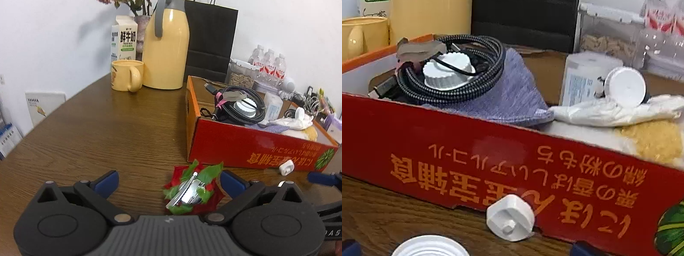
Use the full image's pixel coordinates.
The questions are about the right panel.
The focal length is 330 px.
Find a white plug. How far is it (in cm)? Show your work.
Pixel: (511, 216)
Edges: (490, 229), (532, 209)
Apparent size = √((532 - 490)² + (229 - 209)²) = 47 px
Real size ≈ 2.8 cm
Distance from the camera = focal length × real size / apparent size = 330 × 2.8 / 47 = 19.7 cm
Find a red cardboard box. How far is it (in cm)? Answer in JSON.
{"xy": [511, 165], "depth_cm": 17.5}
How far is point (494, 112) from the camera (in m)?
0.260
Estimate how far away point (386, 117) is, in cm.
19.1
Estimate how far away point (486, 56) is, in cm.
25.2
